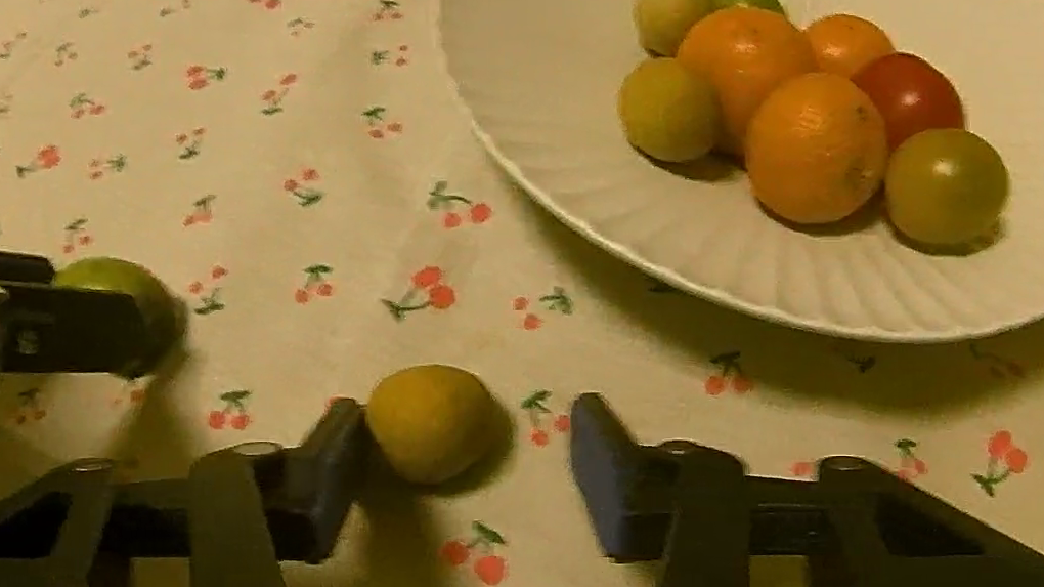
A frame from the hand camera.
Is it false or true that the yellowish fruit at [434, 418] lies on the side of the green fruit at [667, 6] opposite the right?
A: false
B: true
B
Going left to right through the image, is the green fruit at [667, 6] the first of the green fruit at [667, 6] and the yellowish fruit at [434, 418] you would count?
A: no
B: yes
A
